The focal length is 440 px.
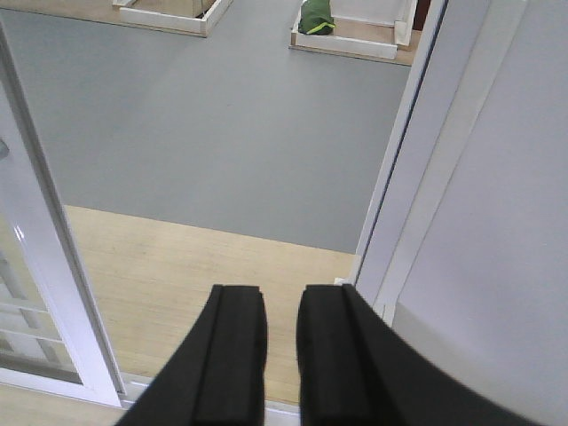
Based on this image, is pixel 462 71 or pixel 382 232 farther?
pixel 382 232

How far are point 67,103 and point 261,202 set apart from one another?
1050 millimetres

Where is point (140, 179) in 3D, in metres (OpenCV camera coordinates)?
(-0.535, -0.067, 1.646)

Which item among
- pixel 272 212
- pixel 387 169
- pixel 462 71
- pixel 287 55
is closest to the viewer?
pixel 462 71

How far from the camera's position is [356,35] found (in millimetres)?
2767

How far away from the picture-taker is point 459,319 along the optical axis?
2.070ft

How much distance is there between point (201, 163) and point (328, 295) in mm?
1687

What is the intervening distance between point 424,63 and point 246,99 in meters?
1.791

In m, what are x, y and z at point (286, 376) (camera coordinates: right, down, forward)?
(0.003, 0.448, 1.112)

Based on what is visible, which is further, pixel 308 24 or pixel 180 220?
pixel 308 24

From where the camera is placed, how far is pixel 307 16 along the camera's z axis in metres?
2.573

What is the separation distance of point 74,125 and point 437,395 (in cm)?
203.4

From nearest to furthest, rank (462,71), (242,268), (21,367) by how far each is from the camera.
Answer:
1. (462,71)
2. (21,367)
3. (242,268)

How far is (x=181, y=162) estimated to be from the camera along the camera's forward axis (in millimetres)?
1743

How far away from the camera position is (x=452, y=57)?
400 mm

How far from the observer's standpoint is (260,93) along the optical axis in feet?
7.202

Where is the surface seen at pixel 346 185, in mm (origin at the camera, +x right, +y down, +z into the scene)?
(241, -47, 1728)

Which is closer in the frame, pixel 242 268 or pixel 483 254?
pixel 483 254

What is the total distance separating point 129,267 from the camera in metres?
1.319

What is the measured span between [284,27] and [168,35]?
73.1cm

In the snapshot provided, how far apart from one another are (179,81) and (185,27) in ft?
1.921

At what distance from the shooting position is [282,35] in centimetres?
273.9

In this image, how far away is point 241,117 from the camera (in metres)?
2.025
